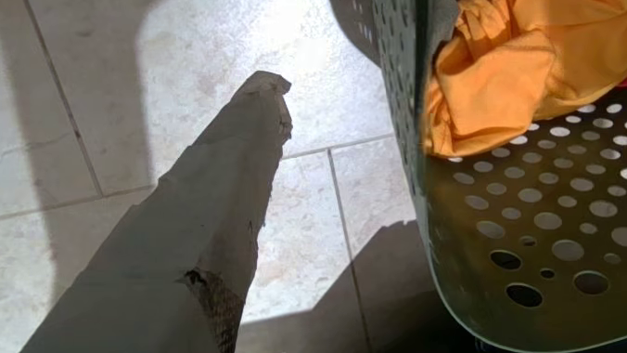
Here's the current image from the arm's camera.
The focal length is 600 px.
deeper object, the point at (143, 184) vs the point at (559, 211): the point at (143, 184)
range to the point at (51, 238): 0.614 m
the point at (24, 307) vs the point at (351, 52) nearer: the point at (351, 52)
